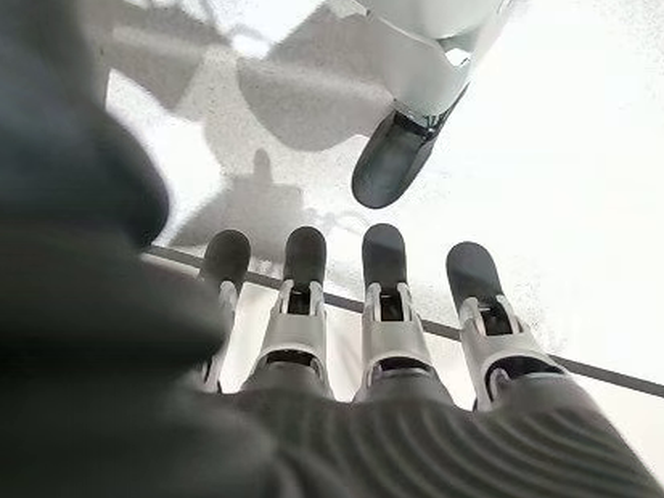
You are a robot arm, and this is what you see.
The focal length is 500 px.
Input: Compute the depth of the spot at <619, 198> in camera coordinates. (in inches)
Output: It's 22 inches away.
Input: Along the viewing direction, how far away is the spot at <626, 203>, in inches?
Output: About 22 inches from the camera.
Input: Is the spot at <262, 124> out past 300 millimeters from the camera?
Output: yes
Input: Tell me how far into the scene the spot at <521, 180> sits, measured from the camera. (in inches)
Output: Maybe 22 inches.
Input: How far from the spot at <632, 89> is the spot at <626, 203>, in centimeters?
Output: Around 12 centimeters, point to point.
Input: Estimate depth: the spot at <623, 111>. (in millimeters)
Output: About 530 millimeters from the camera.
